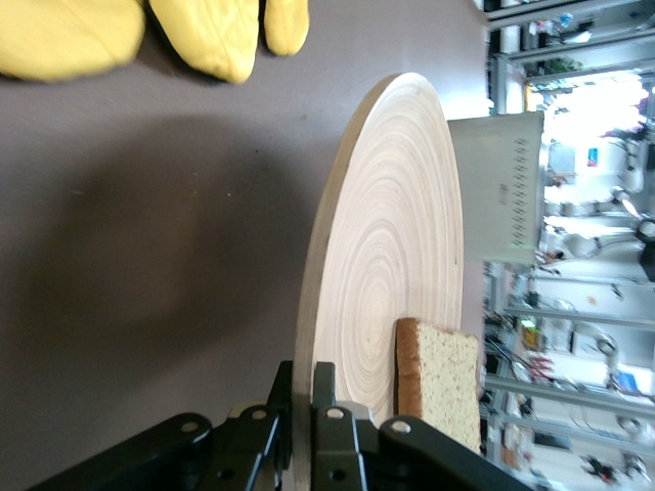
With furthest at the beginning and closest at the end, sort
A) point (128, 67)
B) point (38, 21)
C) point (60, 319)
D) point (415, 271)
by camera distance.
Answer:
point (415, 271), point (128, 67), point (60, 319), point (38, 21)

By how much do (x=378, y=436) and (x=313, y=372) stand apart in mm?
33

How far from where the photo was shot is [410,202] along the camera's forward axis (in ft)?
0.957

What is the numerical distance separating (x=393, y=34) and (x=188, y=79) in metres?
0.373

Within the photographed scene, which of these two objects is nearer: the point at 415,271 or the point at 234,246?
the point at 234,246

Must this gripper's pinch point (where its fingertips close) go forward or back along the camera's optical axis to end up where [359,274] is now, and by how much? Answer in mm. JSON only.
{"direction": "forward", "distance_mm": 76}

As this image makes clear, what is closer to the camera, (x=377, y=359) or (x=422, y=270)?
(x=377, y=359)

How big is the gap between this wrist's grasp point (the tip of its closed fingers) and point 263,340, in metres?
0.141

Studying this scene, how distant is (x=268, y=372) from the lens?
1.004 feet

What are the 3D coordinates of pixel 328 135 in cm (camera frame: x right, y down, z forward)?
(-0.3, -10.7, 37.2)

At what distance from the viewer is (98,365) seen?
0.188 metres

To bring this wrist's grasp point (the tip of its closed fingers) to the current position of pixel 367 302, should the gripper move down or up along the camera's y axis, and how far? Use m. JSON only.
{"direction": "up", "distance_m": 0.028}

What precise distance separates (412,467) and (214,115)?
222 mm

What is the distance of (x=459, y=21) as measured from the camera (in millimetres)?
838

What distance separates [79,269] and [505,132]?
60.1 centimetres

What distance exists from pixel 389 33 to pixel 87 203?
0.443 m

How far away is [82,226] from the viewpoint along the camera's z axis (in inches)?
7.03

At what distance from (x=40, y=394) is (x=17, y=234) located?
0.222ft

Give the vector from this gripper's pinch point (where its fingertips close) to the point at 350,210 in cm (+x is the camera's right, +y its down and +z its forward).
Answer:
(2.1, -8.4, 5.0)

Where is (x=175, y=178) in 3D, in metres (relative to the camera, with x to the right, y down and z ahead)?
(-0.087, -0.040, 0.223)

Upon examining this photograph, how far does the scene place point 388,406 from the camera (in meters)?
0.290

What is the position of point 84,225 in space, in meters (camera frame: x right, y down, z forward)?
(-0.112, -0.011, 0.179)

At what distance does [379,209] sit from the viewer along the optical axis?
25.1 centimetres

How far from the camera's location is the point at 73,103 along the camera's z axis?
17.3cm

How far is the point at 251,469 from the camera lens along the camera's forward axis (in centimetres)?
8.8

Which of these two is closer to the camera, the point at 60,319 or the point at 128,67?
the point at 60,319

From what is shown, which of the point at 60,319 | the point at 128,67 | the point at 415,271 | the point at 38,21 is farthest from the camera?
the point at 415,271
